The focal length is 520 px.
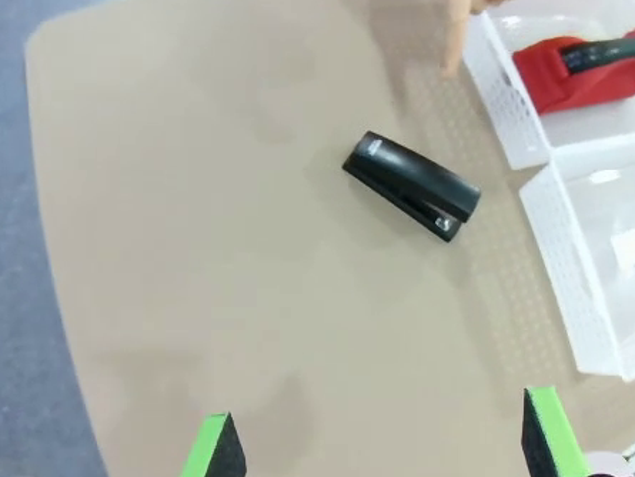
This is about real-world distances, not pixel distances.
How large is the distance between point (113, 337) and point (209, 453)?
0.299 meters

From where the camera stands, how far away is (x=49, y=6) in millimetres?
1450

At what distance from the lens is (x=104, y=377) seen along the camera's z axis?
1.227 ft

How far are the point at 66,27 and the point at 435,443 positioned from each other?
0.522 metres

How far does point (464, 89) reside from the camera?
0.517m

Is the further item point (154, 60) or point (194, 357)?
point (154, 60)

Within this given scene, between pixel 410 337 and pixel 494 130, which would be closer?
pixel 410 337

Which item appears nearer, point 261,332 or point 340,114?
point 261,332

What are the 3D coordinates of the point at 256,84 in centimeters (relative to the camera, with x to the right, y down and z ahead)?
(-5.7, -14.3, 46.7)

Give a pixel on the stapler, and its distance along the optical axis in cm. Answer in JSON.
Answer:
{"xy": [411, 184], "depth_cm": 42.4}

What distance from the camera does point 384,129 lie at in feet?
1.581

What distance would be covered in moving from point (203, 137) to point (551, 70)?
13.65 inches

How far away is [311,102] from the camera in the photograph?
474mm

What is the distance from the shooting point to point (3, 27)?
4.589ft

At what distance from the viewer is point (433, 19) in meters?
0.535

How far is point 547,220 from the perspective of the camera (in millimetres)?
458

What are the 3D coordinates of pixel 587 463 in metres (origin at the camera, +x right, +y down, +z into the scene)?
(0.054, 0.045, 0.088)

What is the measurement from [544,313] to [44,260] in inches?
48.34
